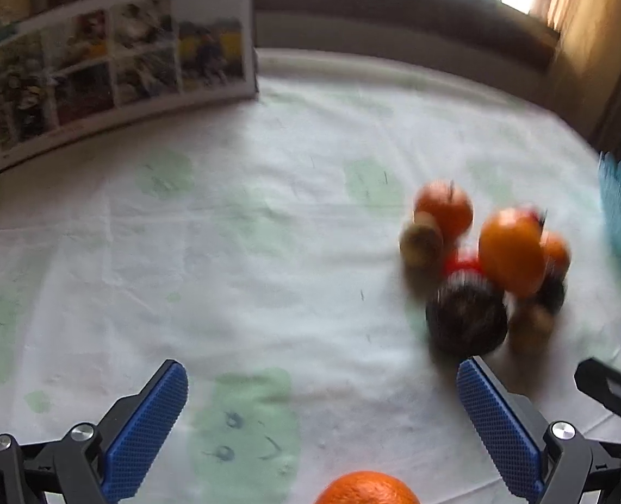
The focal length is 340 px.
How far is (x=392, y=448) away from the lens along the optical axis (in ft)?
0.39

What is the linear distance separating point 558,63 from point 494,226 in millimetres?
940

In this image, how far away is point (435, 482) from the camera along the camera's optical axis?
0.11m

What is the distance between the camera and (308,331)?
154 mm

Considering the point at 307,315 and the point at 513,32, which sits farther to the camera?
the point at 513,32

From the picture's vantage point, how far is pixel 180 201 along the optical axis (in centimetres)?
20.7

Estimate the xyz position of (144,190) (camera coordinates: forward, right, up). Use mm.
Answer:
(210, -116, 43)

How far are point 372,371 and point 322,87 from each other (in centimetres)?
33.9

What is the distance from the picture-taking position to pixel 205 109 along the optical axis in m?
0.30

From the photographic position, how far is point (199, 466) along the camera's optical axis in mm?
105

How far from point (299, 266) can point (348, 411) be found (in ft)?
0.27

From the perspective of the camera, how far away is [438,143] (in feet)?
1.01

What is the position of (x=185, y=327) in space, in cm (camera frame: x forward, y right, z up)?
(14.6, -5.9, -3.5)

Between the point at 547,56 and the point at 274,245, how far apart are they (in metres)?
1.02

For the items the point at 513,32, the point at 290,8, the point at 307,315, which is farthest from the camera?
the point at 513,32

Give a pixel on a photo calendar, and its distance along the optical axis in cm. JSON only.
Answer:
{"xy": [118, 64], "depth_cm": 24.3}

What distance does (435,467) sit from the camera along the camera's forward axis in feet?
0.37

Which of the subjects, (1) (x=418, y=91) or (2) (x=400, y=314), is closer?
(2) (x=400, y=314)

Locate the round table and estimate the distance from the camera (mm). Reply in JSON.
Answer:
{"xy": [107, 233], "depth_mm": 181}
